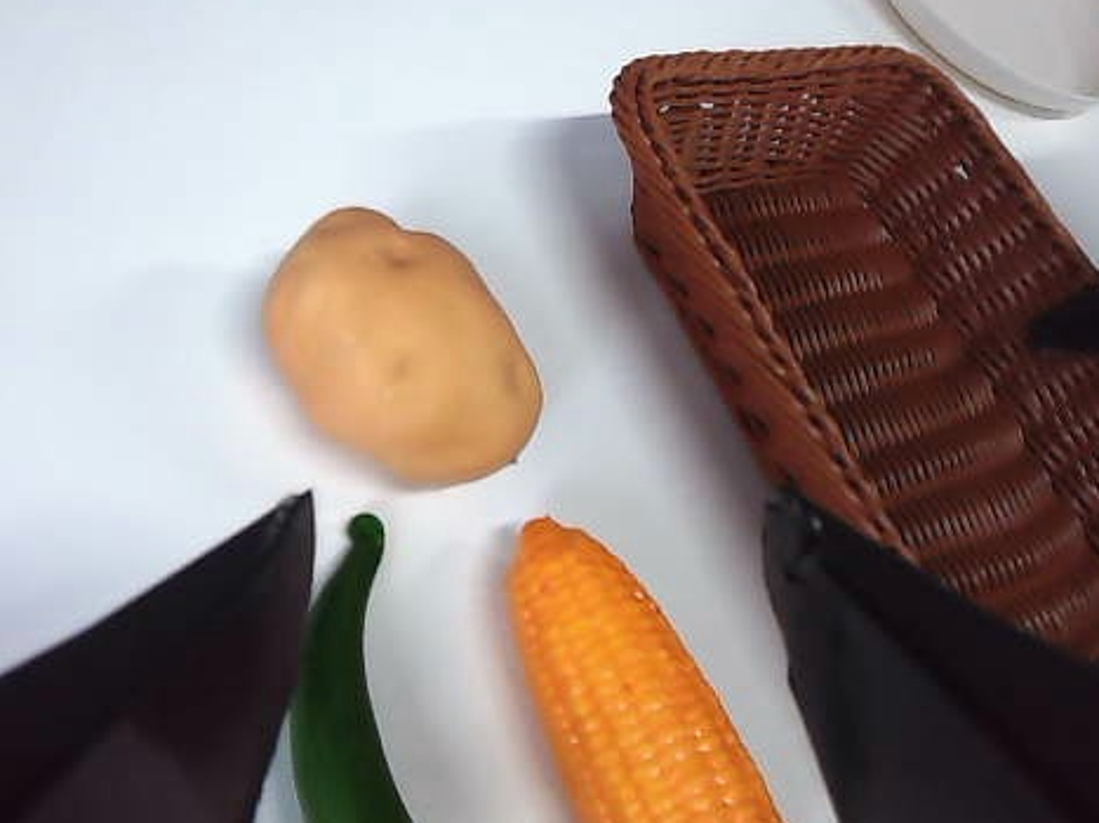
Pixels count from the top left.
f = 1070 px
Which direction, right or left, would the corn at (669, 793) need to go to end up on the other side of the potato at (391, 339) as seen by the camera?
Left
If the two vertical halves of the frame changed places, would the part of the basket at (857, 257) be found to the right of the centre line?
No
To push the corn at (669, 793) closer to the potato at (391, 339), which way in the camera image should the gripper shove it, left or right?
Left
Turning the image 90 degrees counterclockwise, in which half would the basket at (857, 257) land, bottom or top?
Top
